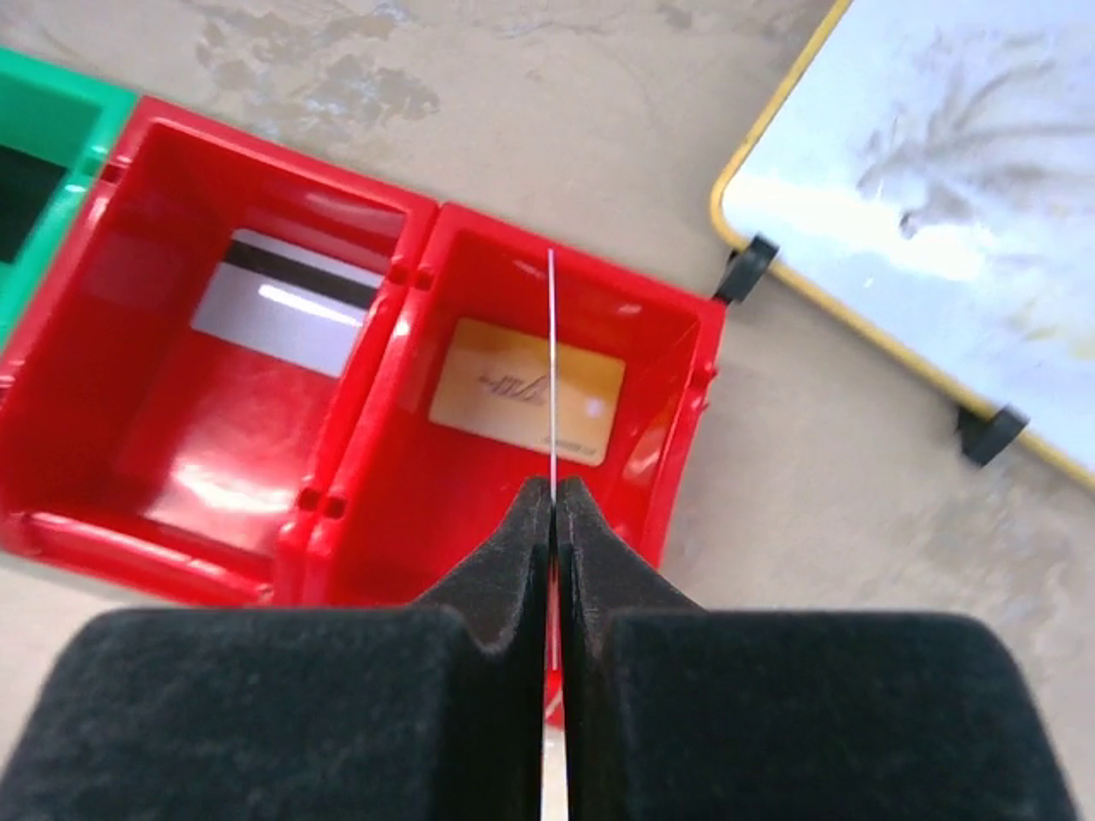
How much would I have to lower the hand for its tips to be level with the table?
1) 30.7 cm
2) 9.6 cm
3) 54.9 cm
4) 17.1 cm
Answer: 4
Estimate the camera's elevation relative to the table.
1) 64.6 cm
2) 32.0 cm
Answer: 2
